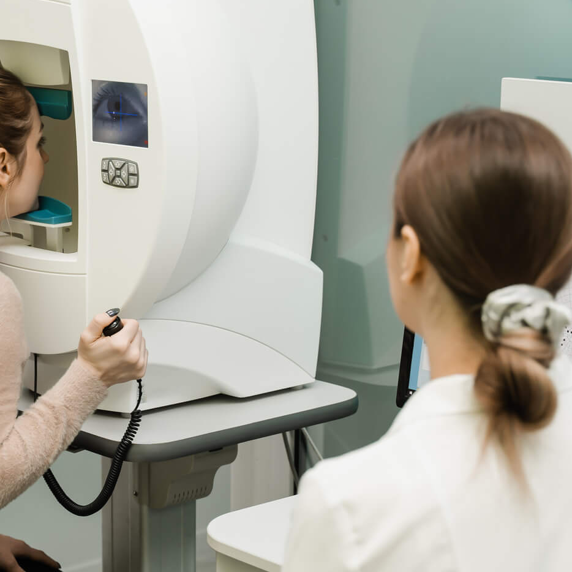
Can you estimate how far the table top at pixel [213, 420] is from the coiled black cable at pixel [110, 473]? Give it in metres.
That's roughly 0.19m.

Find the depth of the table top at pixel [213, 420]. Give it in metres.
Approximately 2.55m.

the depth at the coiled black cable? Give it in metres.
The coiled black cable sits about 2.44m away.

